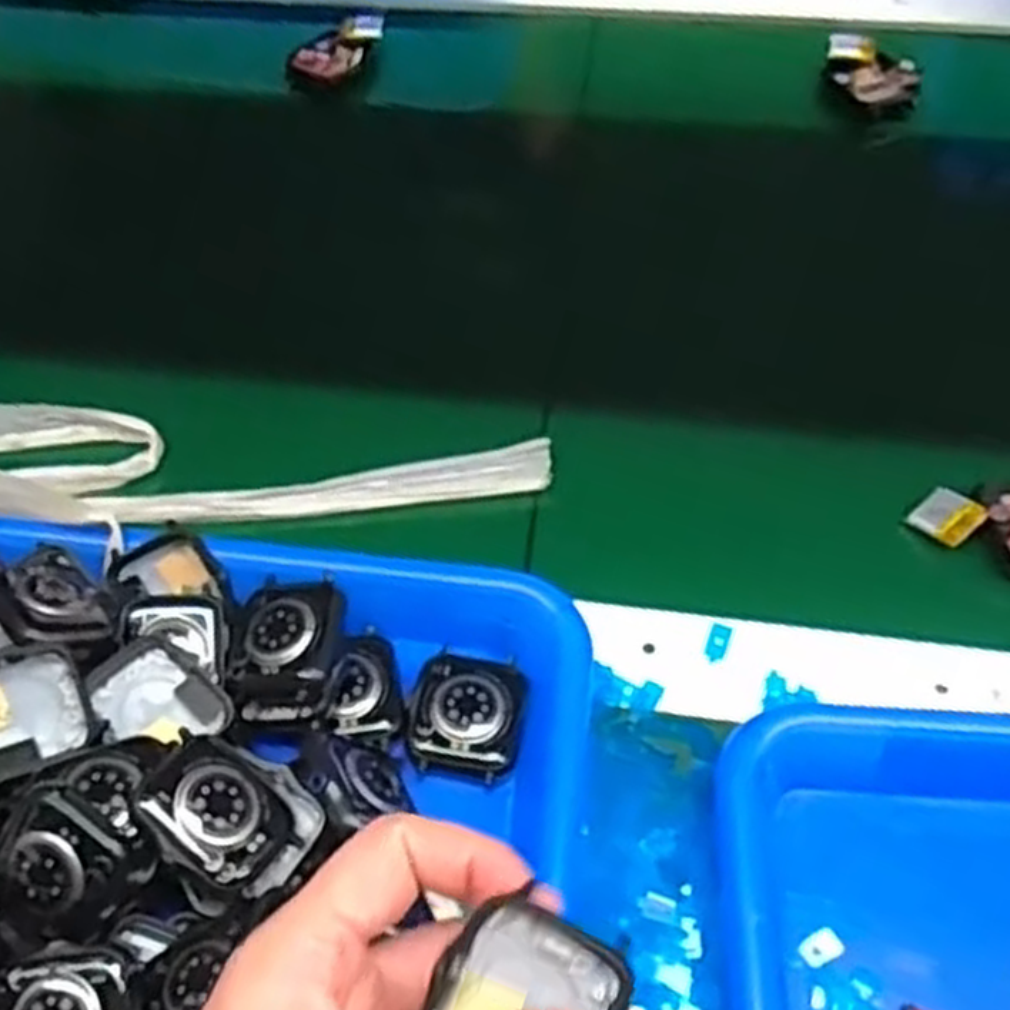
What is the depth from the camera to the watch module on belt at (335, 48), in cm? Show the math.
Edge pixels: (288, 80), (384, 23)
True size parallel to the image plane ≈ 6.1 cm
Size in pixels = sqrt((384 - 288)^2 + (80 - 23)^2) = 112 px
Focal length ≈ 1140 px
Distance from the camera = focal length * true size / size in pixels = 1140 * 6.1 / 112 = 62.1 cm
